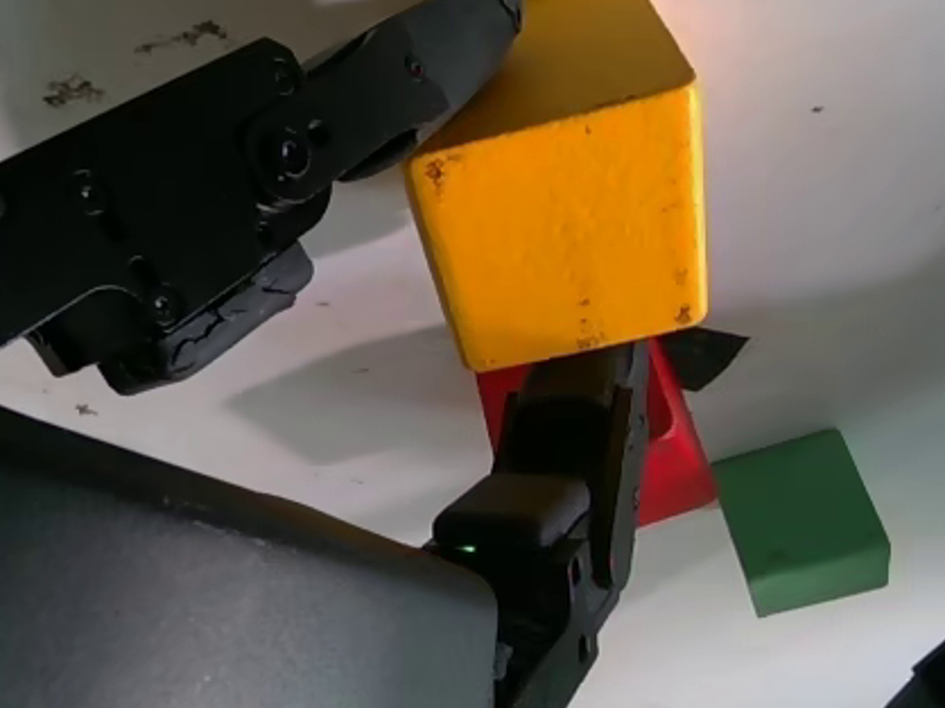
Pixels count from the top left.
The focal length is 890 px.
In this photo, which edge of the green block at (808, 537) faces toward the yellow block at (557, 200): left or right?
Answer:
left
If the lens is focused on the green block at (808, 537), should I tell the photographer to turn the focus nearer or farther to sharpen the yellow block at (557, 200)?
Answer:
nearer
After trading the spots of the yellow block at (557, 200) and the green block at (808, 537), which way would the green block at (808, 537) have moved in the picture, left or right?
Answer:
left
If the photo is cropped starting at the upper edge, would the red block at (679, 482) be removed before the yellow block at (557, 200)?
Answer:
no
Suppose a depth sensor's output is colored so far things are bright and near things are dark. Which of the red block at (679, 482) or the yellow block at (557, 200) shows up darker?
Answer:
the yellow block
